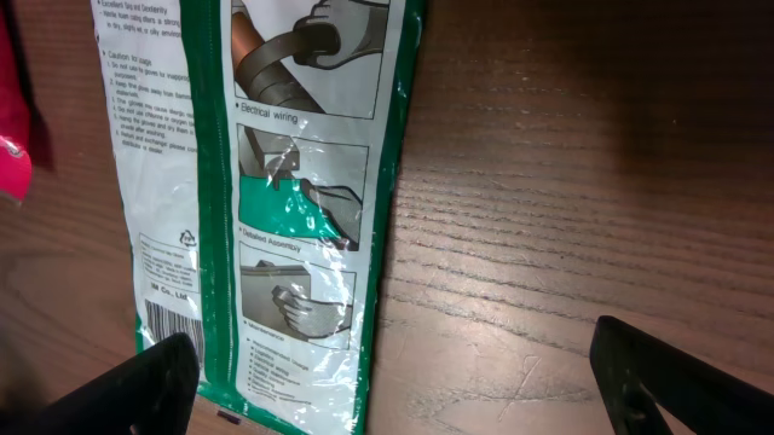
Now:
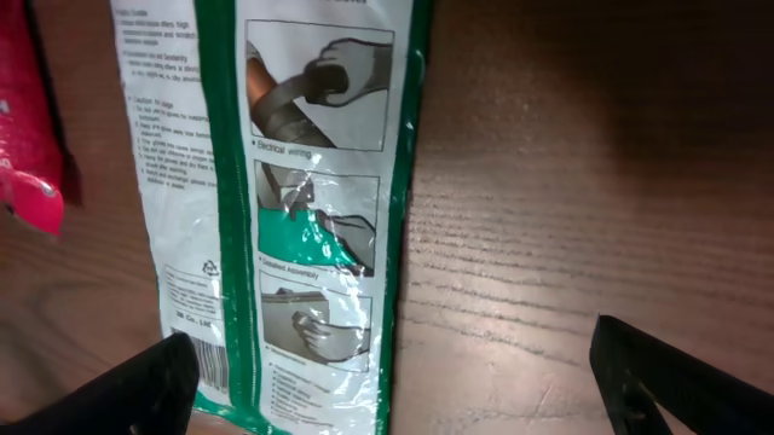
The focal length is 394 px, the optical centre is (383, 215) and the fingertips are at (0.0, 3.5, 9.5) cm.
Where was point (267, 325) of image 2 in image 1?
[245, 299]
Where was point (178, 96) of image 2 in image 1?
[157, 52]
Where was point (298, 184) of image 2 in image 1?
[282, 151]
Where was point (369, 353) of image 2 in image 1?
[350, 330]
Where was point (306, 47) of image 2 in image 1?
[297, 4]
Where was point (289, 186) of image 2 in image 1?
[273, 153]
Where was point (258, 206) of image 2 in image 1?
[240, 173]
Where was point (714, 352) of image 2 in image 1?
[698, 337]
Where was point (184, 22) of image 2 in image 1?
out of view
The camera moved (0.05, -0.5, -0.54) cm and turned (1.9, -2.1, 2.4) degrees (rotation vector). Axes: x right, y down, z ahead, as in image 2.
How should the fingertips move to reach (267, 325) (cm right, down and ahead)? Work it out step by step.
Same point in image 1: (245, 299)
Lens distortion: small
With the camera's turn undone = (245, 299) rotated by (-1.9, 2.1, -2.4) degrees = (264, 317)
Disparity in y = 317 - 325 = -8 px, too small to triangulate
Depth ≈ 17.8 cm
Right of the camera = (x - centre x) × depth / focal length = (267 - 383) × 17.8 / 394 = -5.2 cm
Down from the camera = (y - centre y) × depth / focal length = (325 - 215) × 17.8 / 394 = 5.0 cm
Offset = (right, down, depth) - fingertips = (-5.2, 5.0, 17.8) - (0.0, 3.5, 9.5) = (-5.2, 1.5, 8.3) cm
Between the fingers? no
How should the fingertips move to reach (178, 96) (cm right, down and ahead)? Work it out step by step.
Same point in image 1: (157, 52)
Lens distortion: small
With the camera's turn undone = (157, 52) rotated by (-1.9, 2.1, -2.4) degrees = (172, 79)
Disparity in y = 79 - 96 = -17 px
Pixels from centre = 79 - 215 = -136 px
Depth = (focal length × move down - pixels from centre × move ahead) / disparity = (394 × (-0.5) - (-136) × (-0.54)) / (-17) = (-197 - 73.44) / (-17) = -270.44 / (-17) = 15.9 cm
Right of the camera ≈ -8.4 cm
Down from the camera ≈ -4.9 cm
Offset = (right, down, depth) - fingertips = (-8.4, -4.9, 15.9) - (0.0, 3.5, 9.5) = (-8.4, -8.4, 6.4) cm
Between the fingers? no
